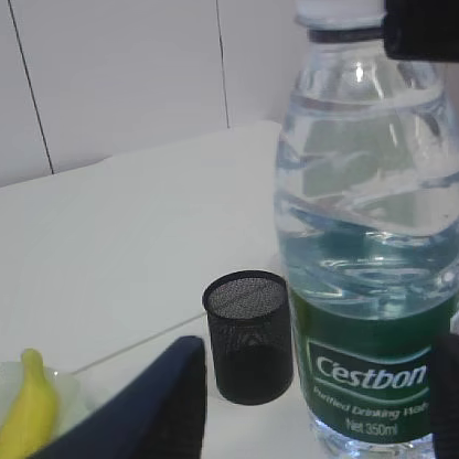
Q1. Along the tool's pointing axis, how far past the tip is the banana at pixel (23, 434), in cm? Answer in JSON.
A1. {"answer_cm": 25}

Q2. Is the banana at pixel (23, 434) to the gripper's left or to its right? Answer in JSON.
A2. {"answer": "left"}

